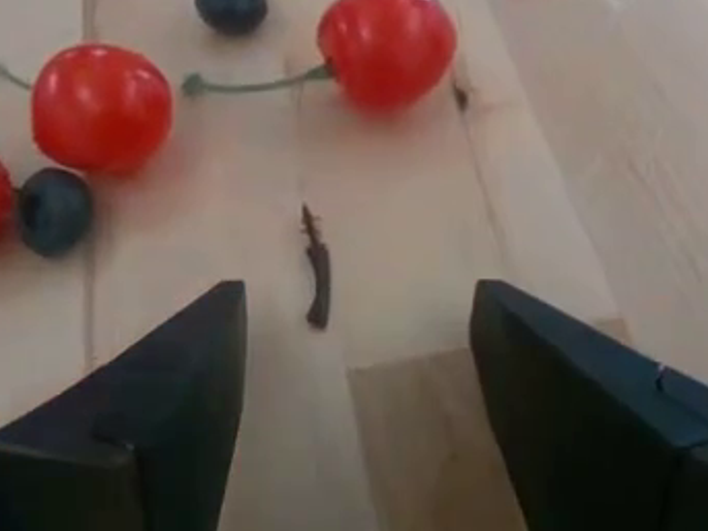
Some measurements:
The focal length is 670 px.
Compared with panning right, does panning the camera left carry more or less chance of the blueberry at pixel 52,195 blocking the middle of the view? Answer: more
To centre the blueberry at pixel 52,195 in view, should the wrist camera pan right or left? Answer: left
